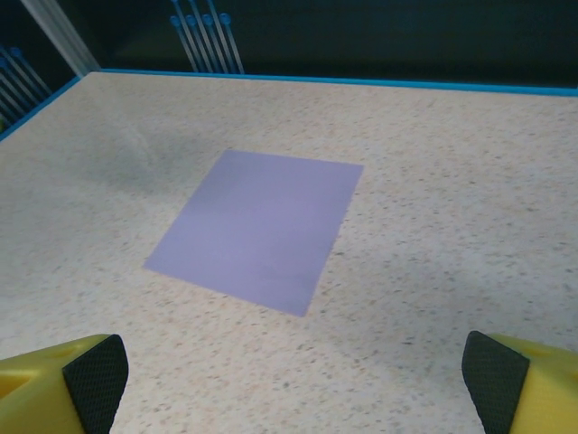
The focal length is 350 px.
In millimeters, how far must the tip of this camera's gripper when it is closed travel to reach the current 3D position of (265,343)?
225

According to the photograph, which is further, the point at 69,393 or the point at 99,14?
the point at 99,14

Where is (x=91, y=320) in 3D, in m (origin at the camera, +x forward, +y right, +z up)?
(0.361, -0.204, -0.103)

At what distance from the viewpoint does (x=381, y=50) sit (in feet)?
1.647

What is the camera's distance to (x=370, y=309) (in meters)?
0.303

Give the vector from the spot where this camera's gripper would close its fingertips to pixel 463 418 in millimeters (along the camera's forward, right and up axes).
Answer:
(147, 118, -101)

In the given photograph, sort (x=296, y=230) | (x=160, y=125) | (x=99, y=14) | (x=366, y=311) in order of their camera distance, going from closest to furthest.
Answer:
(x=366, y=311) → (x=296, y=230) → (x=160, y=125) → (x=99, y=14)

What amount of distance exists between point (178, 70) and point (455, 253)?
0.635 m

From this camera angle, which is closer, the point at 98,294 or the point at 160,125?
the point at 98,294

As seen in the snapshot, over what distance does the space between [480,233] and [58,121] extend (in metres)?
0.739

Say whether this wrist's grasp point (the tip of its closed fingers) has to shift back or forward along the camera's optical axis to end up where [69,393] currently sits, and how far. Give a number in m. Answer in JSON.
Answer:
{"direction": "back", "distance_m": 0.022}

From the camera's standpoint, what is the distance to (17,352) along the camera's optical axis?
0.357 m

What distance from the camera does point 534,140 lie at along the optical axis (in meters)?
0.379

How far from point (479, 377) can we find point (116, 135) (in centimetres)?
63.0

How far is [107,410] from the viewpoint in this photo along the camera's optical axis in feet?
0.280

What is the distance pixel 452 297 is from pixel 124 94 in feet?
2.209

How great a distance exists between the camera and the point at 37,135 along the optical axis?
2.148ft

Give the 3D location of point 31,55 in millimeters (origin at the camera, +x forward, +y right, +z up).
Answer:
(726, -538, 342)

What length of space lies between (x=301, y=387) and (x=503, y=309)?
172 mm

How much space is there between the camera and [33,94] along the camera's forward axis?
2.461ft

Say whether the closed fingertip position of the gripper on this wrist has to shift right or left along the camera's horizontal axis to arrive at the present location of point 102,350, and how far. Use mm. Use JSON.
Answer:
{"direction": "left", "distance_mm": 46}

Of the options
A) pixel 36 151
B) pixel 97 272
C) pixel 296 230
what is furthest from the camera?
pixel 36 151

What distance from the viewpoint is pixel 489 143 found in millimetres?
391

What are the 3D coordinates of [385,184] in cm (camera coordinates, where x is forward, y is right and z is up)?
(38.7, 10.4, 3.9)

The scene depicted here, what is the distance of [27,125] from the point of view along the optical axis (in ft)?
2.269

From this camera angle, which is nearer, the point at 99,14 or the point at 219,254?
the point at 219,254

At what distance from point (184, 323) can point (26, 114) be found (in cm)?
69.7
